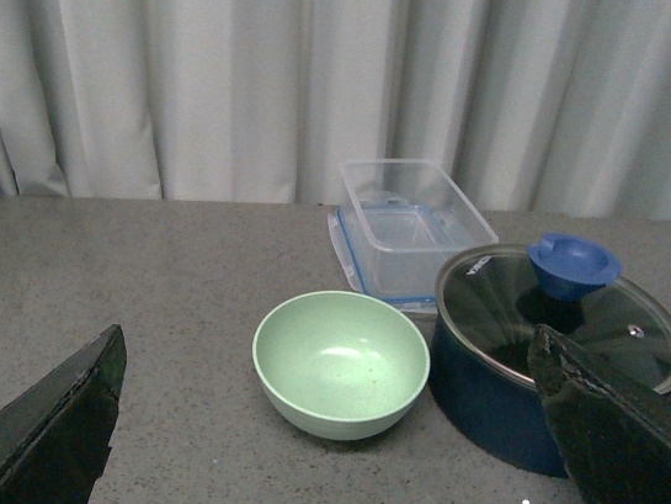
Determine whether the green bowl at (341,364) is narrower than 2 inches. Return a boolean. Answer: False
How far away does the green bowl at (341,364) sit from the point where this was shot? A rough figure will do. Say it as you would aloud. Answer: Seventeen inches
